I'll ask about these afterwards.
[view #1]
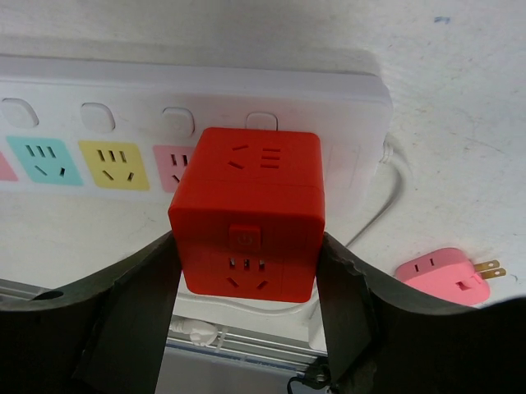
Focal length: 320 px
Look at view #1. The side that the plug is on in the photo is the right.
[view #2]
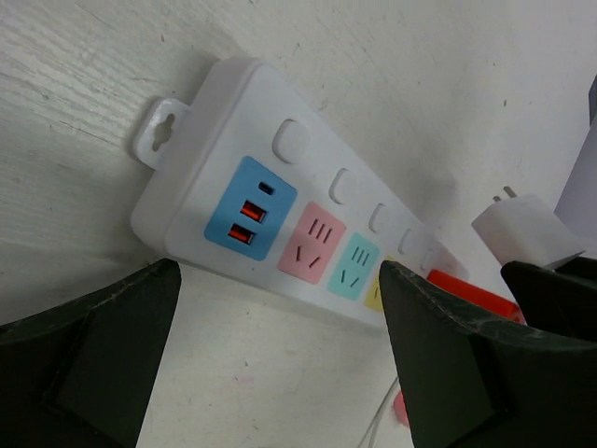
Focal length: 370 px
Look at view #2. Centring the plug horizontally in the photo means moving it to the left.
